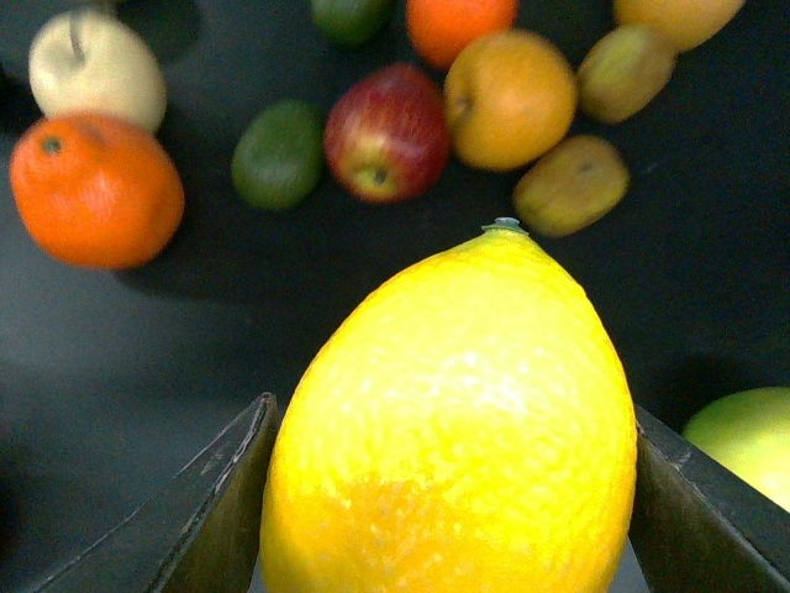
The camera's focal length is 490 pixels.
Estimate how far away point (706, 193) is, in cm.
35.5
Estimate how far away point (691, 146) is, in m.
0.369
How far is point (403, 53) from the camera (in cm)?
40.3
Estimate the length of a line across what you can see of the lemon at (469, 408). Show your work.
Physical span ≈ 5.8 cm
Edges: (288, 408), (633, 408)
Span in the image = 633 - 288 = 345 px
